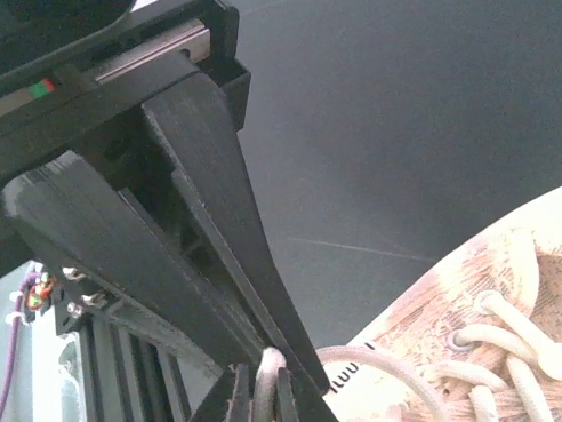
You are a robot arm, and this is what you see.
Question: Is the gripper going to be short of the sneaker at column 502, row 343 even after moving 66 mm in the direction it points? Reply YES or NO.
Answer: NO

